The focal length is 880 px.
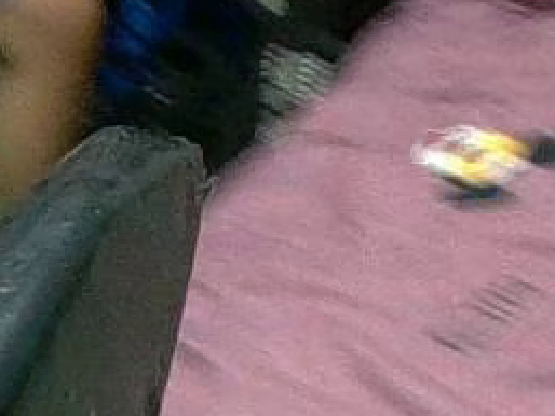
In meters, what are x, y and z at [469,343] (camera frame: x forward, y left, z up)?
(0.586, -0.127, -0.090)

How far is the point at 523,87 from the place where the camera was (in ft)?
2.870

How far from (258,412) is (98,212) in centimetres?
48.6

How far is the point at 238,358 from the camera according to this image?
23.15 inches

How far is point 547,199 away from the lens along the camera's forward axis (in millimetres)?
720

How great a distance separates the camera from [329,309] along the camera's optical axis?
62.5 cm

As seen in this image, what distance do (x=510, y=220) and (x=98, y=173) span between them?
64.6 cm

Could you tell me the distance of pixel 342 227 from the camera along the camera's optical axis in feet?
2.337

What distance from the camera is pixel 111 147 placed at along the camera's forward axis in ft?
0.299

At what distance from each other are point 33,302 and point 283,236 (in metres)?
0.637

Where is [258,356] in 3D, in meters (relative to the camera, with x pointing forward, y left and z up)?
(0.589, 0.010, -0.094)

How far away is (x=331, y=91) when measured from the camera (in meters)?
0.904

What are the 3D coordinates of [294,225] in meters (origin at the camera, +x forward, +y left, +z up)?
(0.717, -0.015, -0.013)

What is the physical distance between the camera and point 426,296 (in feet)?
2.068

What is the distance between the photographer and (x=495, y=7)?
1.007m
